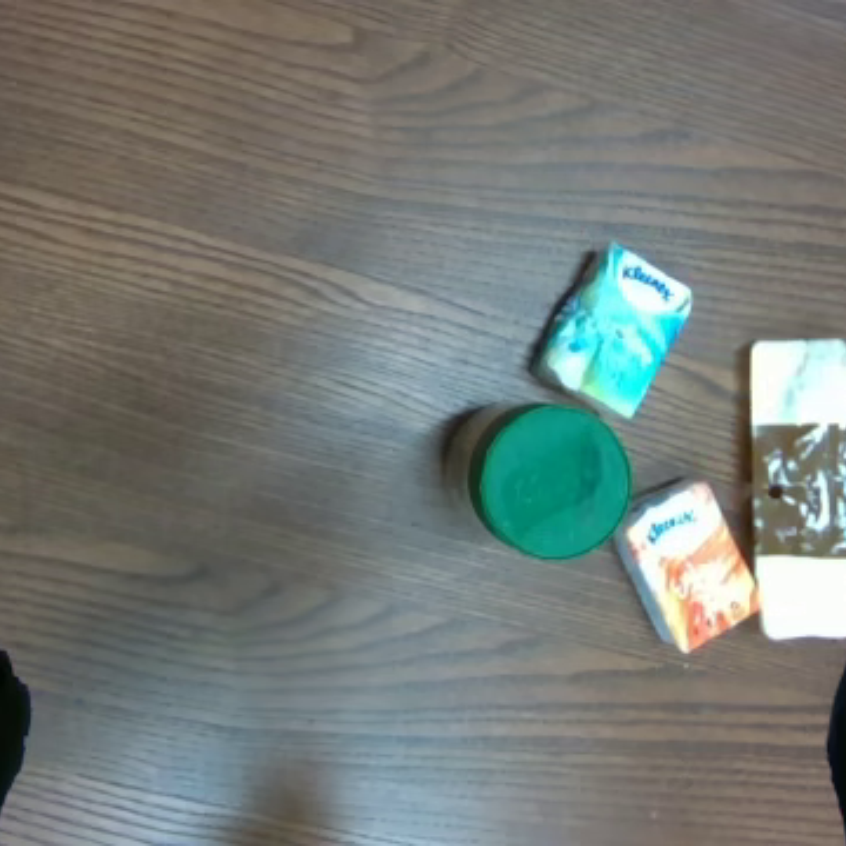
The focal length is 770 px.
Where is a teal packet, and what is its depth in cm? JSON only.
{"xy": [623, 316], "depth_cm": 37.4}
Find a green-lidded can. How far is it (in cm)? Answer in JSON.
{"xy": [541, 473], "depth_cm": 31.5}
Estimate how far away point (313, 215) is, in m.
0.386
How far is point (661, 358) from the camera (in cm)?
37.7
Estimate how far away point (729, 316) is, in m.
0.410
